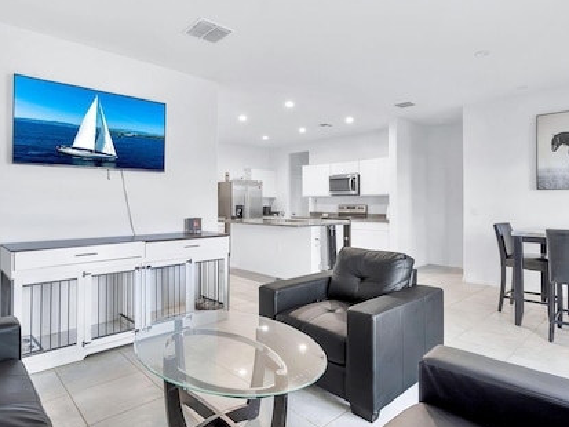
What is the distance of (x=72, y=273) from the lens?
277cm

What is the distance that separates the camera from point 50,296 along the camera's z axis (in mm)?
3098

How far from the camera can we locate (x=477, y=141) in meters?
5.02

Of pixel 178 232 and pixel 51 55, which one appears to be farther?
pixel 178 232

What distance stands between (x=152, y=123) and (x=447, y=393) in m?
3.38

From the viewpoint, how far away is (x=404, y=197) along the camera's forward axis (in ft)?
19.8

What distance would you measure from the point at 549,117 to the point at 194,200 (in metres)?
4.42

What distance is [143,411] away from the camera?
219 cm

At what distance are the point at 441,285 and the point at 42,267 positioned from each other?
4605 mm

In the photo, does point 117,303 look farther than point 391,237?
No

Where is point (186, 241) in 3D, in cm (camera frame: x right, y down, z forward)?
(-90, 25, 339)

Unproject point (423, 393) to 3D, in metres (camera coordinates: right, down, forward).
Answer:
(0.55, 0.71, 1.45)

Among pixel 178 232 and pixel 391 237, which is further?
pixel 391 237

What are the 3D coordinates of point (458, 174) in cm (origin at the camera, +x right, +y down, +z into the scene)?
(307, -70, 627)

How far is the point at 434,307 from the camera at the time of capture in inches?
96.1

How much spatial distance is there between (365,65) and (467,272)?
134 inches

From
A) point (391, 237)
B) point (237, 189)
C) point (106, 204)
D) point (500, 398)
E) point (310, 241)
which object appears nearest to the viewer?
point (500, 398)

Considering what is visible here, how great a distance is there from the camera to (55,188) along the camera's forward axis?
3180 mm

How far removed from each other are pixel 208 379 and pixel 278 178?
25.2 feet

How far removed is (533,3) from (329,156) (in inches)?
219

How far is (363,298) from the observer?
260 centimetres

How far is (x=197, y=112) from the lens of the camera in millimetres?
4037

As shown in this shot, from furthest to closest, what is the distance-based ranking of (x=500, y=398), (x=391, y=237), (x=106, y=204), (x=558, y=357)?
(x=391, y=237), (x=106, y=204), (x=558, y=357), (x=500, y=398)
